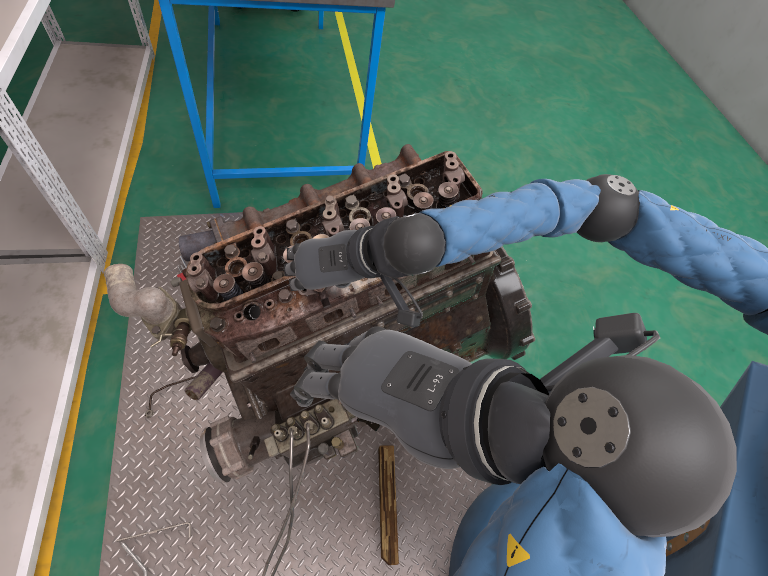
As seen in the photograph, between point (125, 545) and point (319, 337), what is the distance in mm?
783

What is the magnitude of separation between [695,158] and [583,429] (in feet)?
8.826

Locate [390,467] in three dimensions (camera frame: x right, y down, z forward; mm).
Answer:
(18, 499, 1239)

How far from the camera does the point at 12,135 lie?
3.364ft

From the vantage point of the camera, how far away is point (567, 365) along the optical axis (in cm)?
26.1

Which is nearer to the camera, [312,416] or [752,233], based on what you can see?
[312,416]

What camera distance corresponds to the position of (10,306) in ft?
4.347

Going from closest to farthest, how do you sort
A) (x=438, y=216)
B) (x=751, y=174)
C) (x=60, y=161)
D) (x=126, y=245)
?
(x=438, y=216) → (x=126, y=245) → (x=60, y=161) → (x=751, y=174)

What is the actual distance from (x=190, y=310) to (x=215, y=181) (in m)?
1.133

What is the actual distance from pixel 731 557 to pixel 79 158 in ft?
6.737

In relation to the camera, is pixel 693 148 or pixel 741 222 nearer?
pixel 741 222

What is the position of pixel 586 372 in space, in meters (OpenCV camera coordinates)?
(0.085, 0.035, 0.187)

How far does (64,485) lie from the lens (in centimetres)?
114.0

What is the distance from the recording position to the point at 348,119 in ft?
6.768

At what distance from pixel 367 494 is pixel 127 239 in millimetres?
1171

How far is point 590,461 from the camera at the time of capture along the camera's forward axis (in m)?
0.167

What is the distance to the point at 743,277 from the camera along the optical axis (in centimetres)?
56.1

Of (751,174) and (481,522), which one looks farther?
(751,174)

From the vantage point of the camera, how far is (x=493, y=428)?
208 mm

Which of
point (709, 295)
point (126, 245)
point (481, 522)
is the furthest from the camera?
point (709, 295)

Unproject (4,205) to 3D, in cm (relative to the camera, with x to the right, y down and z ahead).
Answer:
(-128.3, -27.9, 150.8)

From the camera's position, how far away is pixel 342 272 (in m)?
0.577

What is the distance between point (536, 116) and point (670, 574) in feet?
7.124
